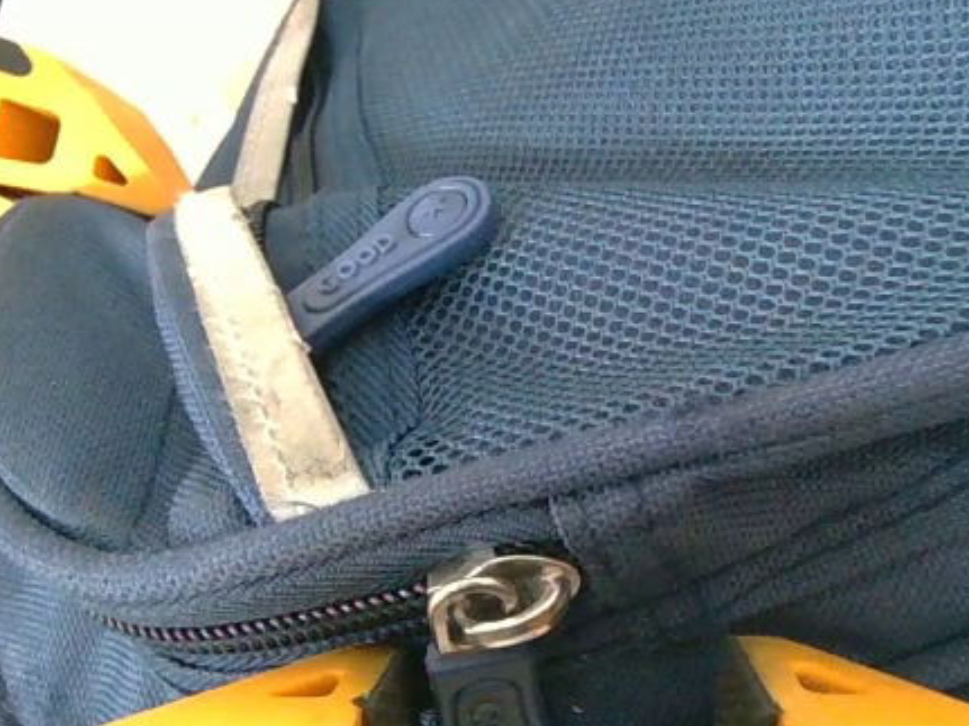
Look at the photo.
Judging by the wrist camera, the tool tip reaches alignment with the bag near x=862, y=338 by moving up.
Compared with the jaws, the bag is off to the right.
